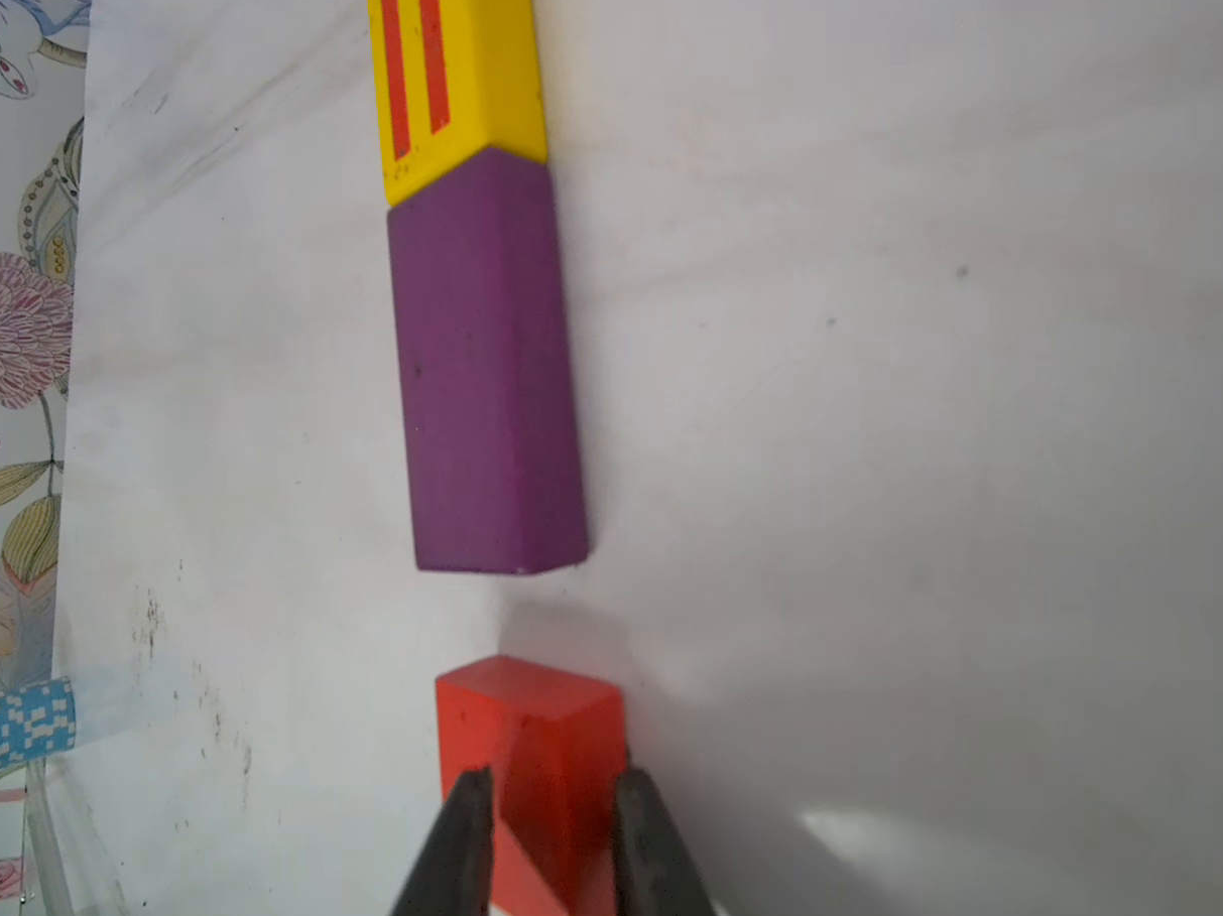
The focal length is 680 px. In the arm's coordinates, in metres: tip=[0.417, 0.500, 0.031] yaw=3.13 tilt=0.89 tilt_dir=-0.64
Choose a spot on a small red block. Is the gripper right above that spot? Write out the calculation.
Small red block: pixel (541, 742)
Spot straight below the gripper: (549, 815)
Offset right in the image ≈ 0.002 m
Offset up in the image ≈ 0.011 m
Image right, in the arm's axes = (cos(yaw), sin(yaw)) = (cos(3.13), sin(3.13)) = (-1.000, 0.012)
Image up, in the arm's axes = (-sin(yaw), cos(yaw)) = (-0.012, -1.000)
Move = offset right * image right + offset up * image up = 0.002 * (-1.000, 0.012) + 0.011 * (-0.012, -1.000) = (-0.002, -0.011) m
Target = tip + move = (0.417, 0.500) + (-0.002, -0.011) = (0.415, 0.489) m
Length of the move = sqrt((-0.002)^2 + (-0.011)^2) = 0.011 m
Lined up (within 0.02 m)? 0.011 < 0.02, so yes
